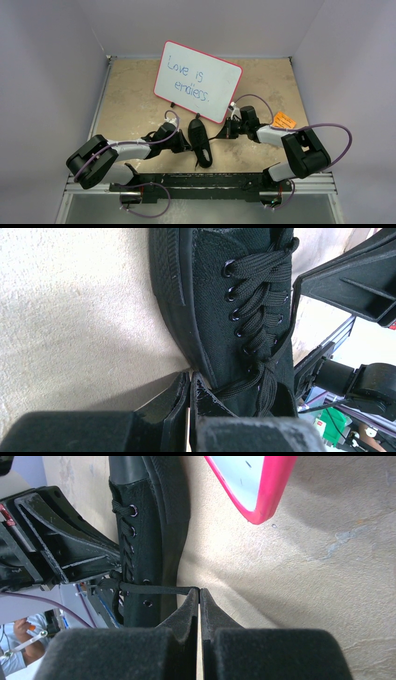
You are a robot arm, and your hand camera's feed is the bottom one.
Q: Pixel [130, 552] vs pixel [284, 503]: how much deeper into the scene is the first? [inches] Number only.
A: 2.3
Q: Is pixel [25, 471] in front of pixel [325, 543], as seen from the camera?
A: no
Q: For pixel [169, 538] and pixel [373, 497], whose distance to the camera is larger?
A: pixel [169, 538]
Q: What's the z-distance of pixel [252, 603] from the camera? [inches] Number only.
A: 5.8
